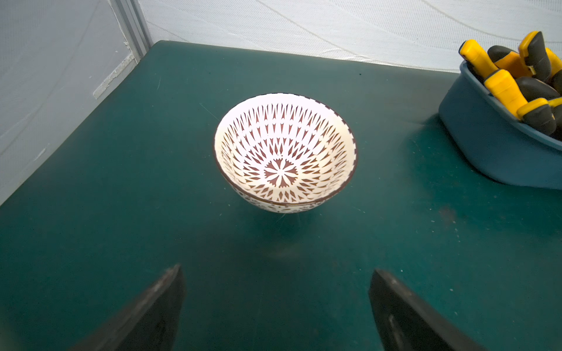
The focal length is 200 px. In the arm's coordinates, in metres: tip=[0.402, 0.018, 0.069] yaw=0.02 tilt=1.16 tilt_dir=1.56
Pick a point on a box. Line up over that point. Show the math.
Box: at (486, 142)
Going straight down, the gripper lands at: (272, 301)
Gap right in the image ≈ 0.225 m
Gap up in the image ≈ 0.133 m
Image right, in the arm's axes = (cos(yaw), sin(yaw)) = (cos(0.02), sin(0.02)) = (1.000, 0.020)
Image up, in the arm's axes = (-sin(yaw), cos(yaw)) = (-0.020, 1.000)
Move = gap right × image right + gap up × image up = 0.225 × (1.000, 0.020) + 0.133 × (-0.020, 1.000) = (0.222, 0.138) m
New position = tip + move = (0.402, 0.018) + (0.222, 0.138) = (0.624, 0.156) m
Distance to move = √(0.222² + 0.138²) = 0.261 m
Lined up before the move (within 0.02 m)? 0.261 ≥ 0.02, so no
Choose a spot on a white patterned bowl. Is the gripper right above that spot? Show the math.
White patterned bowl: at (285, 152)
Going straight down, the gripper lands at: (272, 301)
Gap right in the image ≈ 0.010 m
Gap up in the image ≈ 0.122 m
Image right, in the arm's axes = (cos(yaw), sin(yaw)) = (cos(0.02), sin(0.02)) = (1.000, 0.020)
Image up, in the arm's axes = (-sin(yaw), cos(yaw)) = (-0.020, 1.000)
Move = gap right × image right + gap up × image up = 0.010 × (1.000, 0.020) + 0.122 × (-0.020, 1.000) = (0.008, 0.122) m
New position = tip + move = (0.402, 0.018) + (0.008, 0.122) = (0.410, 0.140) m
Distance to move = √(0.008² + 0.122²) = 0.122 m
Lined up (within 0.02 m)? 0.122 ≥ 0.02, so no
